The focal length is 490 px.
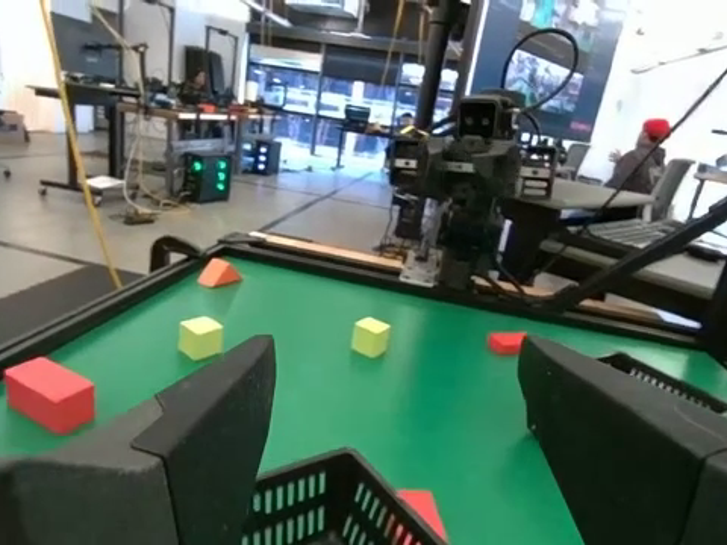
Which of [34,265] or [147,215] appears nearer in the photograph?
[34,265]

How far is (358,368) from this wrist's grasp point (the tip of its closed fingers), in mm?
398

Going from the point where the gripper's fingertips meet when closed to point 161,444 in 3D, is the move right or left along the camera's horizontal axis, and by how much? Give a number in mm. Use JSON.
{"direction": "left", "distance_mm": 32}

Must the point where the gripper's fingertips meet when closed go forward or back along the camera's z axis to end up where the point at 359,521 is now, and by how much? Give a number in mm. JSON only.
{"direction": "forward", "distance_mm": 171}

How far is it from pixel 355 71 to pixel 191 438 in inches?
212.86

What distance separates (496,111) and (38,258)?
3.06 m

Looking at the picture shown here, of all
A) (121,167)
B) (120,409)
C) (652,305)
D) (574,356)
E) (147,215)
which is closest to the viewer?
(574,356)

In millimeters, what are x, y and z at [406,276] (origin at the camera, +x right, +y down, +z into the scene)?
(65, 6, 757)

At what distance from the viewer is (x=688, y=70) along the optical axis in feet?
12.81

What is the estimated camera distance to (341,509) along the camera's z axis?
0.952ft

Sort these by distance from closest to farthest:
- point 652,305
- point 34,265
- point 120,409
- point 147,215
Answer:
point 120,409
point 652,305
point 34,265
point 147,215

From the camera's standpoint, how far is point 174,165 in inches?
180.62

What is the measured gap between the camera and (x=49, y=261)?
2.79m

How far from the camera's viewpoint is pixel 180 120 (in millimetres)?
4569

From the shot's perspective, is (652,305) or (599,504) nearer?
(599,504)

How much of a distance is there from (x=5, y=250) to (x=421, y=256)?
9.760 ft

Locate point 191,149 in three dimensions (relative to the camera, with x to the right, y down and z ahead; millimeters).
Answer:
(-1659, -1189, 4680)

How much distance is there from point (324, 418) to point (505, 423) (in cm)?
16.6

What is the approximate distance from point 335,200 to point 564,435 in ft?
16.59

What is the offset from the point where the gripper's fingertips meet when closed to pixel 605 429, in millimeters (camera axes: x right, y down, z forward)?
(30, 4, -34)

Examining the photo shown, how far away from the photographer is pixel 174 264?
0.66 metres

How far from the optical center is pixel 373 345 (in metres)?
0.52

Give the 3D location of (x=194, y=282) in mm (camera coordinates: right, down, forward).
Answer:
(-226, 13, 649)

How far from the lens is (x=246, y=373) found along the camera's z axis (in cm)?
8.6

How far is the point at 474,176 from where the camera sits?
0.54 metres

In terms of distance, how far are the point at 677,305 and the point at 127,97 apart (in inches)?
170.21

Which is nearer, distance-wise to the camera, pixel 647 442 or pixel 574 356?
pixel 647 442
